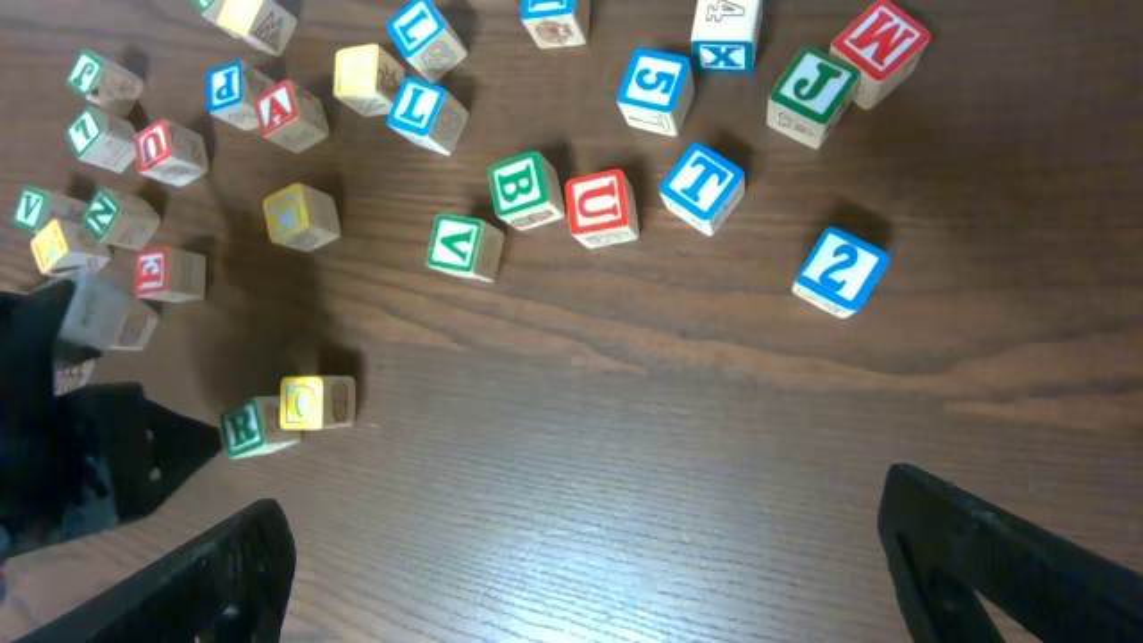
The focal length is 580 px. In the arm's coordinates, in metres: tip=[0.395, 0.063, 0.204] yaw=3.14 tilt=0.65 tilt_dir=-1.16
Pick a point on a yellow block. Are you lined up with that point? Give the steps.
Yellow block: at (283, 206)
Going straight down, the gripper lands at: (686, 451)
Offset right in the image ≈ -0.234 m
Offset up in the image ≈ 0.141 m
Image right, in the arm's axes = (cos(yaw), sin(yaw)) = (cos(3.14), sin(3.14)) = (-1.000, 0.002)
Image up, in the arm's axes = (-sin(yaw), cos(yaw)) = (-0.002, -1.000)
Move = offset right × image right + offset up × image up = -0.234 × (-1.000, 0.002) + 0.141 × (-0.002, -1.000) = (0.234, -0.141) m
New position = tip + move = (0.395, 0.063) + (0.234, -0.141) = (0.629, -0.078) m
Length of the move = √(0.234² + (-0.141)²) = 0.273 m
Lined up (within 0.02 m)? 0.273 ≥ 0.02, so no
